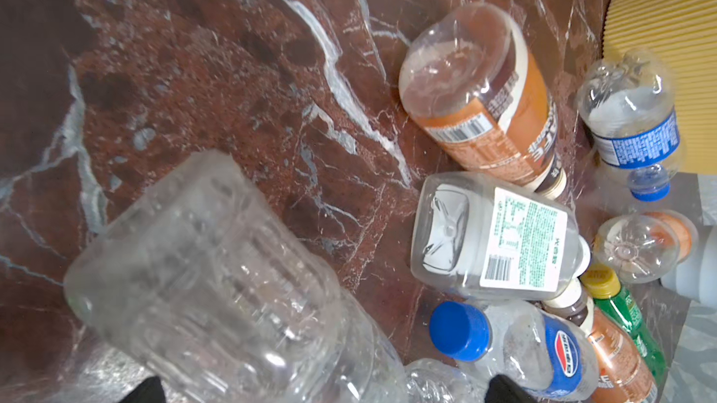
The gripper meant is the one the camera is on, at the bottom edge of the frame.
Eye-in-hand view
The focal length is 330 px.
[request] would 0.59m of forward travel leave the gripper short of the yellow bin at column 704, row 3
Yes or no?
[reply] No
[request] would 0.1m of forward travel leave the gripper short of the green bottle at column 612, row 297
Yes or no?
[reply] Yes
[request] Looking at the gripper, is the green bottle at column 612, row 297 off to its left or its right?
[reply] Right, as far as I can tell.
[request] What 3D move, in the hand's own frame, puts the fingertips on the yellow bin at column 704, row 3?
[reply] Move the gripper 12.4in right, 4.1in up and 9.7in forward.
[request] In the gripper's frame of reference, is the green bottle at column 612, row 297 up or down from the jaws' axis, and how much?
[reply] Move 5.5in down.
